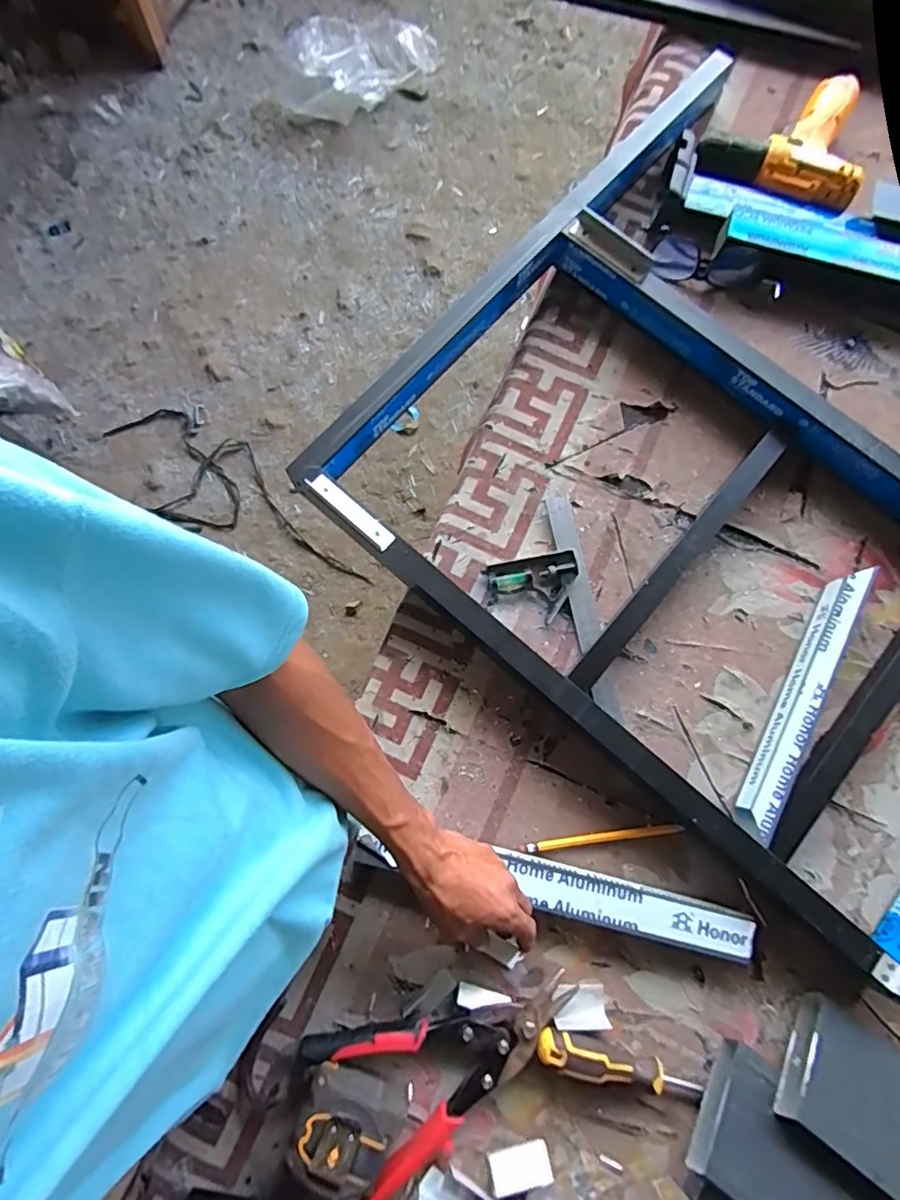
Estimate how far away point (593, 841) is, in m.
0.549
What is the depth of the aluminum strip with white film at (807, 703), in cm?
57.2
